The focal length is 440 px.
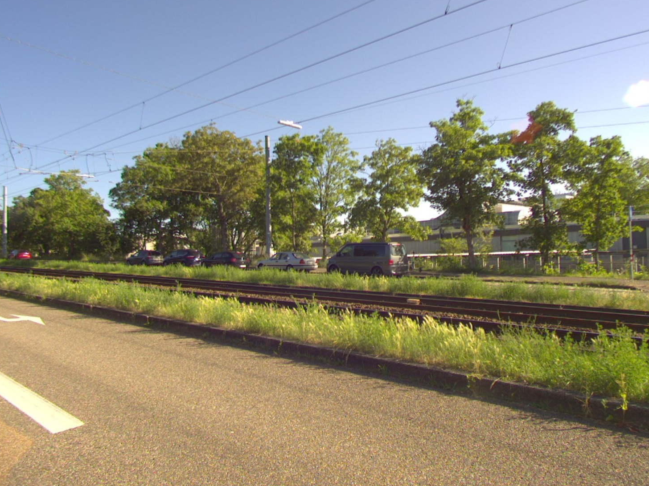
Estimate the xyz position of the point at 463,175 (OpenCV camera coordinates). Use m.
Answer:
(7.52, -3.57, 24.22)

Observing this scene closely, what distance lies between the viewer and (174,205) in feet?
184

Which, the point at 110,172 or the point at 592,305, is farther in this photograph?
the point at 110,172

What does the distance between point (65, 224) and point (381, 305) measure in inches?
2523

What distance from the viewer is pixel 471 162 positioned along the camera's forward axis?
2318cm

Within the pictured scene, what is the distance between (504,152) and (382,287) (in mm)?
14229

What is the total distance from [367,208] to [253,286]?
17.4m

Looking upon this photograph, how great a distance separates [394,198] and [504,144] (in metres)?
8.84

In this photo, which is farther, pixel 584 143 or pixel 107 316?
pixel 584 143

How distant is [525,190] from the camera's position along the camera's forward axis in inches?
1029

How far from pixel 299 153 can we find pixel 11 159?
20.2m

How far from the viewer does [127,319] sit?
29.4 feet

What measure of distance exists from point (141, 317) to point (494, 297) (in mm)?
9251

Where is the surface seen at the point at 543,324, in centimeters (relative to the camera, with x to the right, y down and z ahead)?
(442, 160, 906)

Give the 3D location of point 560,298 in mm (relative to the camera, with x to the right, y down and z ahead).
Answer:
(6056, 1399, 11548)

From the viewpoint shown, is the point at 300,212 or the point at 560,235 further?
the point at 300,212

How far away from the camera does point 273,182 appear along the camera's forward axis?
40.8 m

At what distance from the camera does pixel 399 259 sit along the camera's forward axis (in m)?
23.4

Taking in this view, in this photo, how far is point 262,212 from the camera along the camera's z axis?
135 ft

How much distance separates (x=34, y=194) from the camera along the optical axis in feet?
243

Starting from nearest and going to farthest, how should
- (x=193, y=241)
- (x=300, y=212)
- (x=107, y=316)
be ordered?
1. (x=107, y=316)
2. (x=300, y=212)
3. (x=193, y=241)

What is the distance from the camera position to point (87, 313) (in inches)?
405

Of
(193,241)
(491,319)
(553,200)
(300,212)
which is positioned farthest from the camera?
(193,241)
